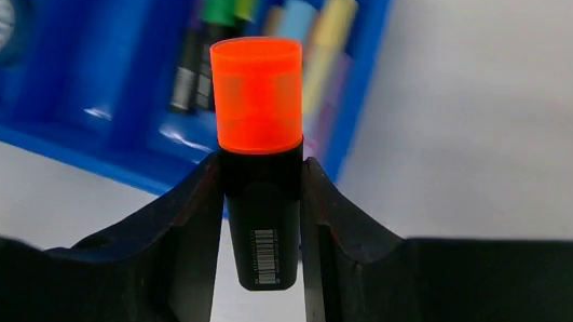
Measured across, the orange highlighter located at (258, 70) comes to 0.025 metres.
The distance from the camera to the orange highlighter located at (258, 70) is 0.114 metres.
